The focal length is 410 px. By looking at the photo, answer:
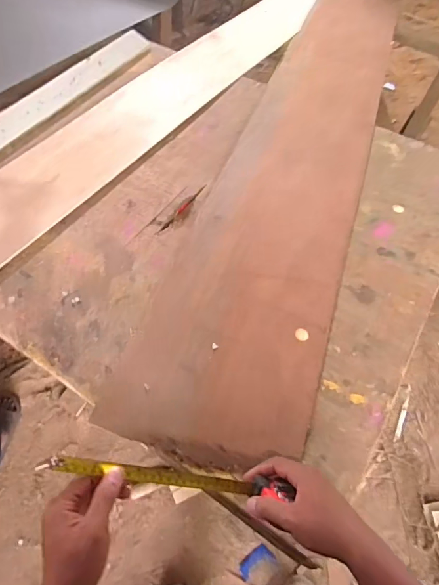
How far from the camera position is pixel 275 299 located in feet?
3.072

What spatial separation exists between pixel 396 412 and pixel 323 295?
35.90 inches

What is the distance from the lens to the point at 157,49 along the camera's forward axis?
1.632 meters

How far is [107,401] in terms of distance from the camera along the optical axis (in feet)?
2.598

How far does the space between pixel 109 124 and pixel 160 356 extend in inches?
33.50

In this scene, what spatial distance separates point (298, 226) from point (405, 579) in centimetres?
81.1

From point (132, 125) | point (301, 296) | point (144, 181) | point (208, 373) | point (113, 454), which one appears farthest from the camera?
point (113, 454)

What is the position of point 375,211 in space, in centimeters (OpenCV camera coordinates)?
(43.4, -22.7, 114.1)

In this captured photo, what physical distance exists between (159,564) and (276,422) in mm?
952

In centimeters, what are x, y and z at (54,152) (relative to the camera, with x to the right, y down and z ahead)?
(-49.3, -41.8, 120.9)

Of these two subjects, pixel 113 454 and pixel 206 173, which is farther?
pixel 113 454

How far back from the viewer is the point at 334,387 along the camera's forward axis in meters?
0.823

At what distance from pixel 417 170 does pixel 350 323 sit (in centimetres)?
61.2

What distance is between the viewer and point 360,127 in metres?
1.322

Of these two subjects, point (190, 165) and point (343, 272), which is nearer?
point (343, 272)

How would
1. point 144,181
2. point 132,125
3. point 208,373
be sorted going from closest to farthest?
point 208,373
point 144,181
point 132,125

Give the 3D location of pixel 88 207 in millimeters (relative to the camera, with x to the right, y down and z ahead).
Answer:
(-353, -229, 1095)

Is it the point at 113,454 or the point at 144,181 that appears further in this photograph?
the point at 113,454

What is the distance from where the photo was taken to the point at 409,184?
1193mm

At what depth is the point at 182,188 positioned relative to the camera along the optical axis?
1161mm

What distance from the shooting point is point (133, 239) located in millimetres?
1029

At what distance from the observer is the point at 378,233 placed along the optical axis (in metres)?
1.082

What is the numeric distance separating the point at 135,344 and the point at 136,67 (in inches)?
44.61
